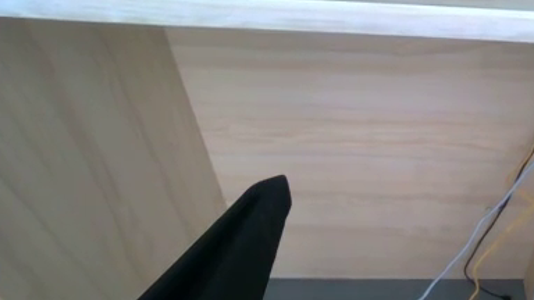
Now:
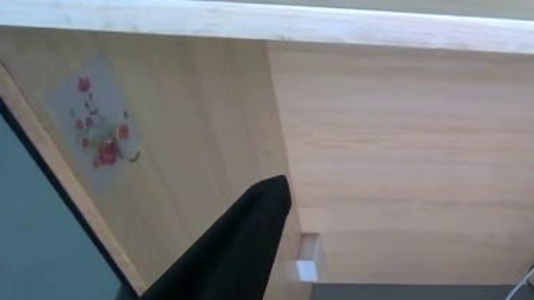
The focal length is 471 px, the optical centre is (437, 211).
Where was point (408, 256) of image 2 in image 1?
[344, 249]
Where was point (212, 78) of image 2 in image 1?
[72, 67]
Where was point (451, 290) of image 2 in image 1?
[391, 284]
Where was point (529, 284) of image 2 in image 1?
[469, 278]
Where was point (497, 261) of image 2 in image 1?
[434, 255]
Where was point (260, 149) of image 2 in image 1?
[159, 140]
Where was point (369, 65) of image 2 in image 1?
[271, 58]
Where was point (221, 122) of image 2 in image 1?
[89, 110]
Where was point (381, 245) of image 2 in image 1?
[315, 238]
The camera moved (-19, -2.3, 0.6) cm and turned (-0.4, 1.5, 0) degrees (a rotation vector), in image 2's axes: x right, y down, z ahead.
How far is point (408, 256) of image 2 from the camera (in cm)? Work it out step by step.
Same point in image 1: (344, 249)
Lens distortion: small
Without the rotation = (344, 249) rotated by (0.4, -1.5, 0) degrees = (331, 246)
Shift in x = 331 - 408 = -77 px
Pixels from centre = 331 - 437 = -106 px
Depth = (focal length · move right - pixels from centre · move ahead) / shift = (471 · (-19) - (-106) · 0.6) / (-77) = (-8949 - (-63.6)) / (-77) = -8885.4 / (-77) = 115.4 cm
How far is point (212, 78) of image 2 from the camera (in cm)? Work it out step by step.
Same point in image 1: (72, 67)
Lens distortion: small
Without the rotation = (72, 67) rotated by (0.4, -1.5, 0) degrees = (51, 60)
Shift in x = 51 - 212 = -161 px
Pixels from centre = 51 - 437 = -386 px
Depth = (focal length · move right - pixels from centre · move ahead) / shift = (471 · (-19) - (-386) · 0.6) / (-161) = (-8949 - (-231.6)) / (-161) = -8717.4 / (-161) = 54.1 cm
